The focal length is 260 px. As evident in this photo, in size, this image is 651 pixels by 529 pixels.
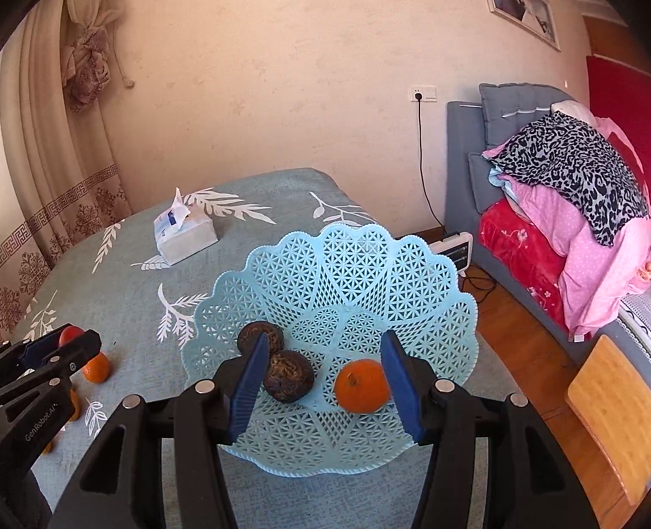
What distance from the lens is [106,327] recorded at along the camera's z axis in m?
0.26

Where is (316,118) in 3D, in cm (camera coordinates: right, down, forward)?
(-3.9, -66.2, 105.2)

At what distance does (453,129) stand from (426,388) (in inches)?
59.82

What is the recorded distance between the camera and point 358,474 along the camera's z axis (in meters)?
0.13

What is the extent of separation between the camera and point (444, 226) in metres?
1.55

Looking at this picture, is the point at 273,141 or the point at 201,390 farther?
the point at 273,141

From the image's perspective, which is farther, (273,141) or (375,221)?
(273,141)

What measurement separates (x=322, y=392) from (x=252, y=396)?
0.11 m

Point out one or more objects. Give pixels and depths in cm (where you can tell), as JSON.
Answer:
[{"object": "wooden stool", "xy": [614, 408]}, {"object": "basket", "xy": [347, 256], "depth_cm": 25.6}, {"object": "orange", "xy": [359, 385], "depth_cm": 14.9}, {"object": "dark fruit", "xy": [289, 374], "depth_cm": 17.4}]

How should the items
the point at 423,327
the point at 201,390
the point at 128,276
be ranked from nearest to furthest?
the point at 201,390 → the point at 423,327 → the point at 128,276

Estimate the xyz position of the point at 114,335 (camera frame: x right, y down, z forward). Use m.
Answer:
(-0.275, 0.090, 0.249)

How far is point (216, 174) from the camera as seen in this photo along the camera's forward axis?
41.69 inches

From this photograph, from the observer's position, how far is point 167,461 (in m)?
0.14

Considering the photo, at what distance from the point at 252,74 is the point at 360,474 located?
124.8 cm

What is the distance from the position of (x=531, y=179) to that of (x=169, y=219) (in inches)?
52.63

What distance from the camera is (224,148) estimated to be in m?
1.01

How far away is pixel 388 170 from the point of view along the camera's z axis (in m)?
1.28

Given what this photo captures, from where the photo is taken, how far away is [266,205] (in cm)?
46.7
